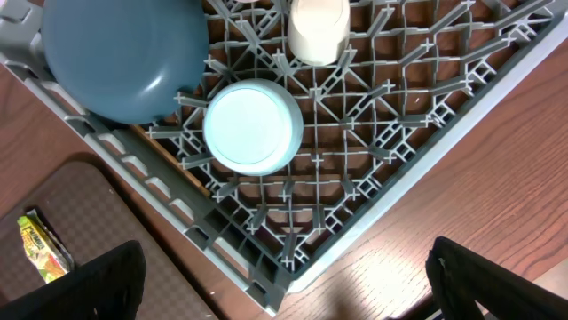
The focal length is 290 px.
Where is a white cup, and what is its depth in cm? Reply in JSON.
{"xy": [318, 22], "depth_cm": 28.1}
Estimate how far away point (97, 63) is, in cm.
31.6
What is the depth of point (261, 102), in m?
0.305
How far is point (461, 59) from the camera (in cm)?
35.1
